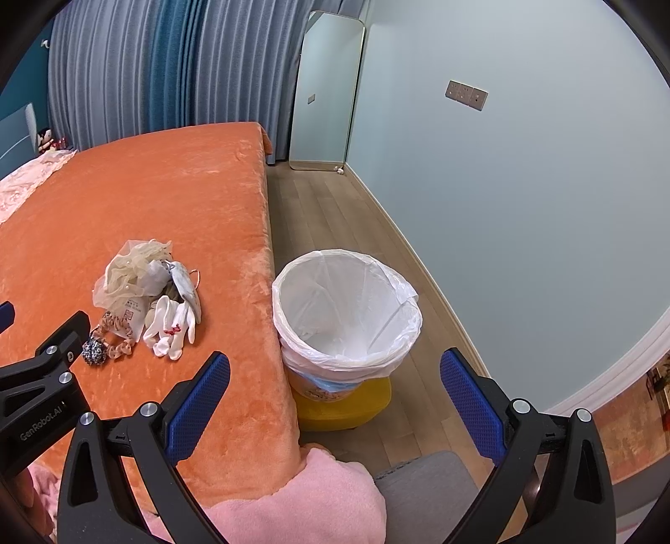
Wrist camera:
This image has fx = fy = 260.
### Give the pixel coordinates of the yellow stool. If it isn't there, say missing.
(344, 406)

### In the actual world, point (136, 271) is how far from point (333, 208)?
Between point (136, 271) and point (333, 208), the distance is 144 cm.

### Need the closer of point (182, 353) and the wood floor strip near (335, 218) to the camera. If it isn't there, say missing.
Of point (182, 353) and the wood floor strip near (335, 218), the one in front from the camera's view is point (182, 353).

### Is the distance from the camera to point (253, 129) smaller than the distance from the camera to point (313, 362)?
No.

